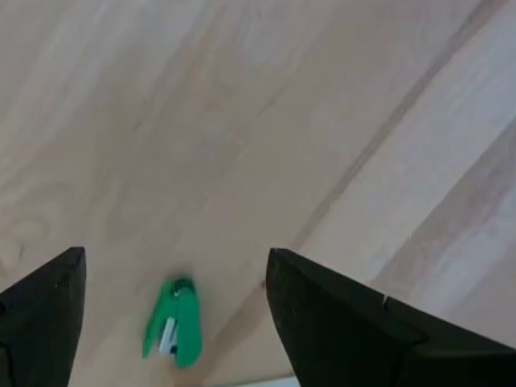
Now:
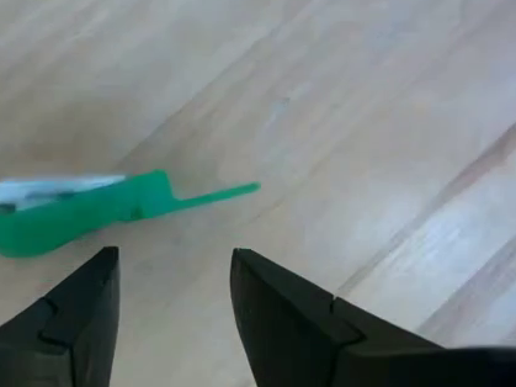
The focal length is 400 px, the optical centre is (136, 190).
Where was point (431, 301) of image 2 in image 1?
[479, 150]
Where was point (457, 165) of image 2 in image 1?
[466, 17]
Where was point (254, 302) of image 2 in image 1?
on the gripper
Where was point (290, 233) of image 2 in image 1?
[302, 121]
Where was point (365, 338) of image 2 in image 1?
on the gripper
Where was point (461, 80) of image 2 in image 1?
out of view
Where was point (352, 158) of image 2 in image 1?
[342, 45]
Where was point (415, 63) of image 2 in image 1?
out of view
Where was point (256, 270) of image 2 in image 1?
on the gripper
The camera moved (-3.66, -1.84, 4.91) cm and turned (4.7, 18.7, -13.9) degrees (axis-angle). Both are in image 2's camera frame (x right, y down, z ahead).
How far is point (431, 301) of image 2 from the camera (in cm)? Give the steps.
Same point in image 1: (479, 150)
Lens distortion: too large to triangulate
Estimated depth ~ 16.4 cm
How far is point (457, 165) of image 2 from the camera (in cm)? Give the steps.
Same point in image 1: (466, 17)
Lens distortion: small
Corrected for the turn = (466, 17) rotated by (-4.7, -18.7, 13.9) degrees = (305, 135)
Parallax in x = 305 - 457 = -152 px
Pixels from centre = 305 - 136 = 169 px
Depth = (focal length * move right - pixels from centre * move ahead) / parallax = (400 * (-3.66) - 169 * 4.91) / (-152) = (-1464 - 829.79) / (-152) = -2293.79 / (-152) = 15.1 cm
